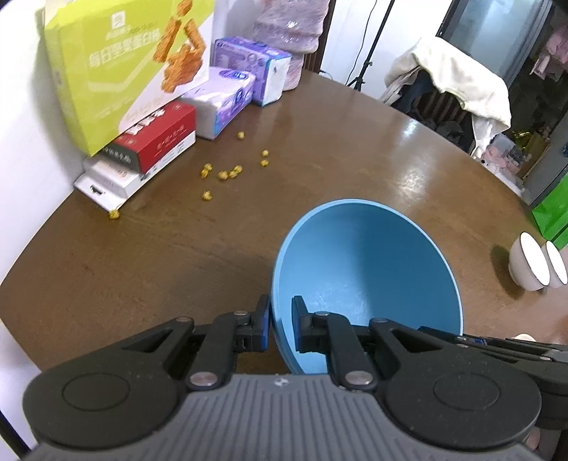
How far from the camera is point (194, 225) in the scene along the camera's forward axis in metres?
0.275

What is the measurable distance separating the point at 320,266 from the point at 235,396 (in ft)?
0.512

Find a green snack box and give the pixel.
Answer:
(120, 64)

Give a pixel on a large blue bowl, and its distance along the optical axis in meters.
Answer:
(365, 277), 0.216 meters

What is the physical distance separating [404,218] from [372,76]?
170.1 centimetres

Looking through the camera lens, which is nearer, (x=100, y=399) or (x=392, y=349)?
(x=100, y=399)

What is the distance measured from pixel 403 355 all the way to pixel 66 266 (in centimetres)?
30.0

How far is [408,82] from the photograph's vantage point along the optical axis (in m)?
1.037

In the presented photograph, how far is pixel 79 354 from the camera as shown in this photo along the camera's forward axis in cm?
17.1

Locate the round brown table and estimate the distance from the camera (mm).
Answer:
(319, 149), 400 mm

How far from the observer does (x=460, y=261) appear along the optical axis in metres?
0.341

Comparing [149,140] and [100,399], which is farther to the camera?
[149,140]

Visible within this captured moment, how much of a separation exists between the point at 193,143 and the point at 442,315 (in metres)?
0.358

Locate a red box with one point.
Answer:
[156,138]

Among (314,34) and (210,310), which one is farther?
(314,34)

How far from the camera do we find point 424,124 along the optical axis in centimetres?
111.2

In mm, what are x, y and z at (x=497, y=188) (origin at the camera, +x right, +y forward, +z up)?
(590, 543, 133)

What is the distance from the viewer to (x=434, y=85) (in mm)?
991

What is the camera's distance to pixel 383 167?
0.417m

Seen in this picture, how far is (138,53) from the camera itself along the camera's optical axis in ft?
0.631

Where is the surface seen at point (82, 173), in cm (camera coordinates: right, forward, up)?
(-26.6, 27.2, 8.5)
